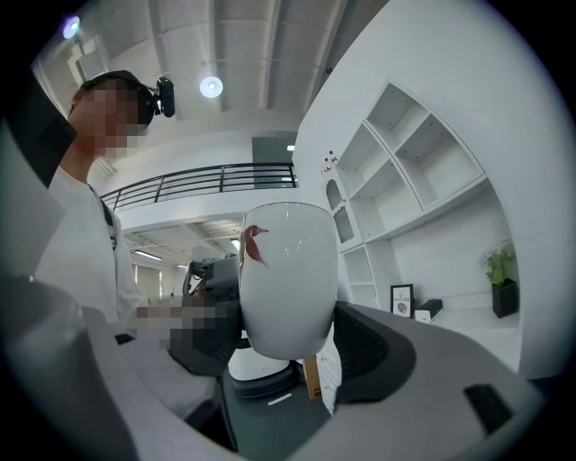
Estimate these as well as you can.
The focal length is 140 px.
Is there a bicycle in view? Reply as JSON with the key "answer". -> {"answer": "no"}
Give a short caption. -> Gripper holding a white cup indoors
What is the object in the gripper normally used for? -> holding drinks
Need depth of the cup at (286, 275) from the camera. Report lengths in metres. -> 0.080
